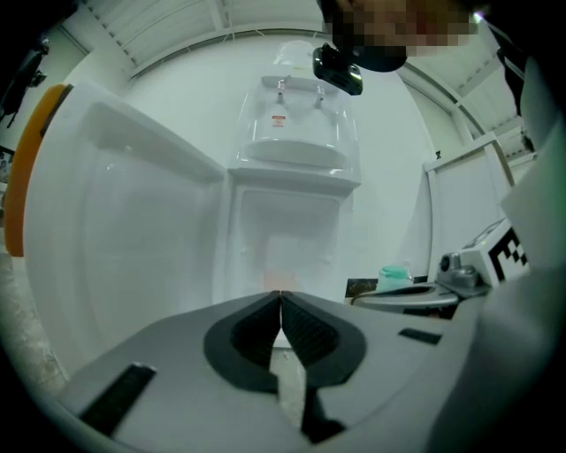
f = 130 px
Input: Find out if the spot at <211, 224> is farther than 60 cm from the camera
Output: No.
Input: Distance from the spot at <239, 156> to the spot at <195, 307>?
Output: Approximately 32.9 cm.
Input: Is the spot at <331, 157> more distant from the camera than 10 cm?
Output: Yes.
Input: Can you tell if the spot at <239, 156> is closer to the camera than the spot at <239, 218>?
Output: Yes.
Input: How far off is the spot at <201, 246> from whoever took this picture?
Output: Approximately 23.7 cm.
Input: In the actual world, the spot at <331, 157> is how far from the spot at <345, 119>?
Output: Approximately 17.0 cm.
